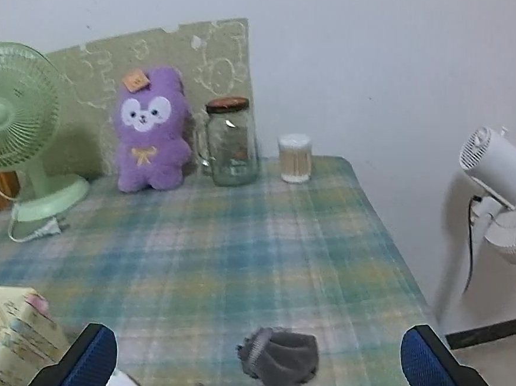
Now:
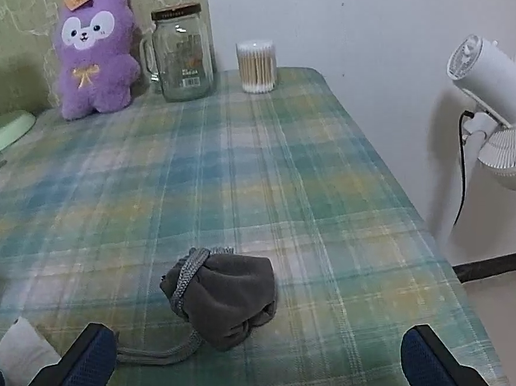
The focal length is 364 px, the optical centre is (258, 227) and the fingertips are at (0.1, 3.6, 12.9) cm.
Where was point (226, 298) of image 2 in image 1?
[286, 363]
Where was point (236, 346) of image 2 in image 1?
out of view
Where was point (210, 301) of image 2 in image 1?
[275, 365]
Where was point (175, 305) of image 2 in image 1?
[248, 367]
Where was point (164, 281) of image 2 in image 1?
[240, 350]
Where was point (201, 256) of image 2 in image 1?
[268, 333]
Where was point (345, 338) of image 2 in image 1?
out of view
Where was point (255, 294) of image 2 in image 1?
[306, 360]
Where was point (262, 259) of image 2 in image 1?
[310, 336]
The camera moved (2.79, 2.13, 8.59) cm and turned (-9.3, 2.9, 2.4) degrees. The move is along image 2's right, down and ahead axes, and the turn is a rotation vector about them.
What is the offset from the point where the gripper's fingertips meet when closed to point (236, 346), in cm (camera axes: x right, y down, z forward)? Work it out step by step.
In image 1: out of view, so can't triangulate
Estimated depth ≈ 19.6 cm
Right of the camera ≈ -1.2 cm
Down from the camera ≈ 6.7 cm
Offset = (right, down, depth) - fingertips = (-1.2, 6.7, 19.6) - (0.1, 3.6, 12.9) = (-1.3, 3.1, 6.7) cm
If I closed now, would that point be between the fingertips? no
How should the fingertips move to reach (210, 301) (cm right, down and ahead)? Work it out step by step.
In image 1: (275, 365)
Lens distortion: too large to triangulate
Estimated depth ≈ 18.3 cm
Right of the camera = (x - centre x) · depth / focal length = (210 - 258) · 18.3 / 364 = -2.4 cm
Down from the camera = (y - centre y) · depth / focal length = (301 - 227) · 18.3 / 364 = 3.7 cm
Offset = (right, down, depth) - fingertips = (-2.4, 3.7, 18.3) - (0.1, 3.6, 12.9) = (-2.5, 0.1, 5.4) cm
If I closed now, would that point be between the fingertips? no
